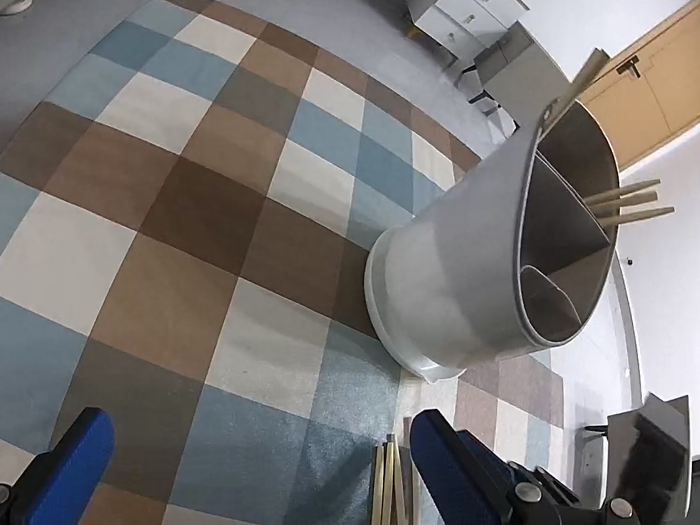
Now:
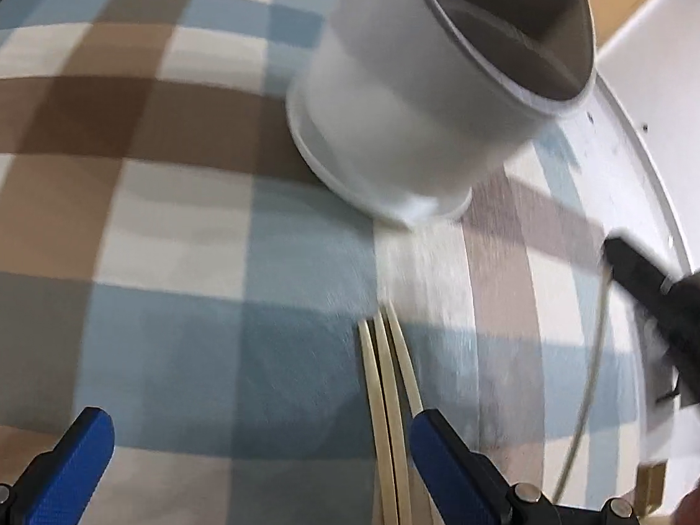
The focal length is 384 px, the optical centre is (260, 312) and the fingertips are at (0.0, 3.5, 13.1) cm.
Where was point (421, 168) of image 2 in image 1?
[449, 350]
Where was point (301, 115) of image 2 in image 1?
[377, 277]
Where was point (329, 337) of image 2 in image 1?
[357, 451]
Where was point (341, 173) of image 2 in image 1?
[393, 333]
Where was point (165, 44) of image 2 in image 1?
[275, 157]
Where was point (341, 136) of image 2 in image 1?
[407, 315]
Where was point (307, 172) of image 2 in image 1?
[367, 322]
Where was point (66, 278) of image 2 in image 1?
[181, 374]
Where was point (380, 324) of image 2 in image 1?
[390, 449]
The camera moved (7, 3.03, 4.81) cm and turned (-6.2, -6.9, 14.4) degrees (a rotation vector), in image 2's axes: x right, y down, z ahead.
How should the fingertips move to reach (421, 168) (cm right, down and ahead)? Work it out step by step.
In image 1: (449, 350)
Lens distortion: too large to triangulate
Depth ≈ 14.0 cm
Right of the camera ≈ 6.6 cm
Down from the camera ≈ -5.9 cm
From the fingertips = (right, down, depth) - fingertips = (6.6, -5.9, 14.0) - (0.0, 3.5, 13.1) = (6.6, -9.4, 0.9) cm
Between the fingers? no
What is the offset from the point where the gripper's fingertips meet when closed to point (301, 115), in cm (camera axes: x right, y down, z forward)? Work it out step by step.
In image 1: (377, 277)
Lens distortion: significant, but it mostly cancels in the depth
Without the rotation = (377, 277) rotated by (6.2, 6.9, -14.4) degrees = (413, 196)
Shift in x = 413 - 301 = 112 px
Pixels from centre = 413 - 260 = 153 px
Depth = (focal length * move right - pixels from centre * move ahead) / shift = (384 * 7 - 153 * 4.81) / 112 = (2688 - 735.93) / 112 = 1952.07 / 112 = 17.4 cm
Right of the camera ≈ 2.1 cm
Down from the camera ≈ -9.9 cm
From the fingertips = (right, down, depth) - fingertips = (2.1, -9.9, 17.4) - (0.0, 3.5, 13.1) = (2.1, -13.4, 4.3) cm
Between the fingers? no
